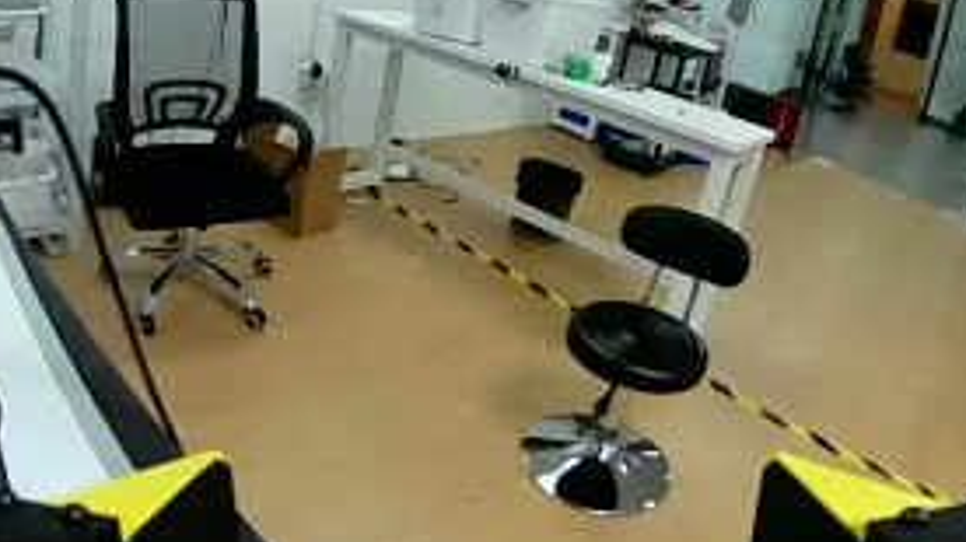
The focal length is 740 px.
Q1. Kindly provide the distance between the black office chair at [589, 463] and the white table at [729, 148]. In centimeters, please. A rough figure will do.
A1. 87 cm

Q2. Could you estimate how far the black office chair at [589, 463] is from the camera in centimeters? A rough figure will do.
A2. 167 cm

